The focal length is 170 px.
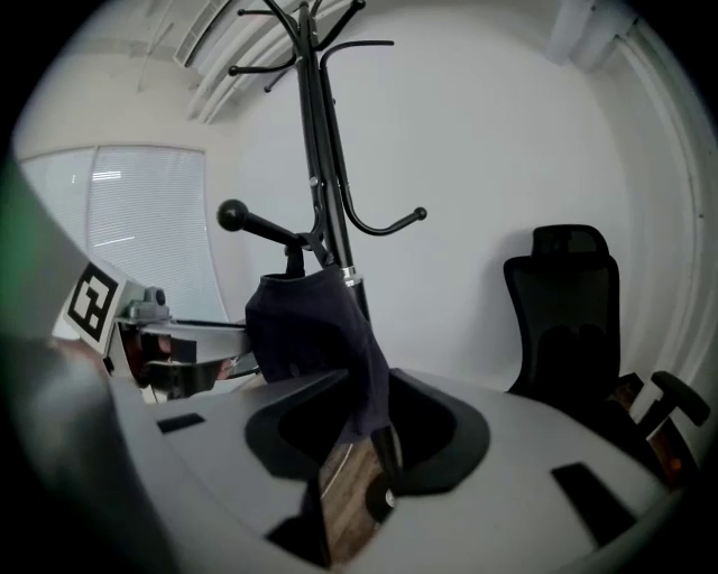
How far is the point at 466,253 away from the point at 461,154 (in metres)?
0.442

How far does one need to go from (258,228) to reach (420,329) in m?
0.872

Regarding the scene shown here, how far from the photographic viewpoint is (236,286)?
142.0 cm

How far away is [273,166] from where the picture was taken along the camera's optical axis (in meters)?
1.015

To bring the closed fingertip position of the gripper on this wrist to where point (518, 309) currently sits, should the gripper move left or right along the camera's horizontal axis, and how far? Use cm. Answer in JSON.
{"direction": "right", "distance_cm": 60.0}

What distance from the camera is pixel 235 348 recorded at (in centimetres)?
12.6

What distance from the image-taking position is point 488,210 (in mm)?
579

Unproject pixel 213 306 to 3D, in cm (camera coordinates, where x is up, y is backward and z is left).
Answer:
(-19.7, -124.7, 134.2)

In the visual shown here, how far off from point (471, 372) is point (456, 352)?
16.6 centimetres

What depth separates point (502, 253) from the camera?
59.7 centimetres

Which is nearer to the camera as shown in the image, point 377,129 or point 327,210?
point 327,210

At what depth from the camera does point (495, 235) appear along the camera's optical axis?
0.593m

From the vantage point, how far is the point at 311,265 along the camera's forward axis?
105.8 cm

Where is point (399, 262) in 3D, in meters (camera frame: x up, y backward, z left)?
(0.107, -0.808, -0.186)

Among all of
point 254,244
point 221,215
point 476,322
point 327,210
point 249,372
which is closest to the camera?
point 221,215

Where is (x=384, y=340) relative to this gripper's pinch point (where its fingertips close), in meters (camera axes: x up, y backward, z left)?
(-0.268, -0.846, -0.138)

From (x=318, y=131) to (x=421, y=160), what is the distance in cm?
67.2

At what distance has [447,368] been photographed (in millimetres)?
828

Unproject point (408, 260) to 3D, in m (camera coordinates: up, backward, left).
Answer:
(0.116, -0.787, -0.225)

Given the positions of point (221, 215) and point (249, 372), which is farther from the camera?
point (249, 372)

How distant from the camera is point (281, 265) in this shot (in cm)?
117.7

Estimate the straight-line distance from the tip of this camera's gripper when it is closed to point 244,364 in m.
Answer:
0.627

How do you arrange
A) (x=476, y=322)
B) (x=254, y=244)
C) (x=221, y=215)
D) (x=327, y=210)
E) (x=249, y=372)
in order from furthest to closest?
(x=254, y=244) > (x=476, y=322) > (x=249, y=372) > (x=327, y=210) > (x=221, y=215)

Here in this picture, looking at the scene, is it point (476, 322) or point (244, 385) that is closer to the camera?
point (476, 322)

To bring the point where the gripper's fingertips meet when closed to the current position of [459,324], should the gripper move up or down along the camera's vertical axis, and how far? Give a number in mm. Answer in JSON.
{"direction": "down", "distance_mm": 140}

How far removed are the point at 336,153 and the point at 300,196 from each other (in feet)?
3.111

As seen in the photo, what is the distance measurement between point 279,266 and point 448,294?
1121mm
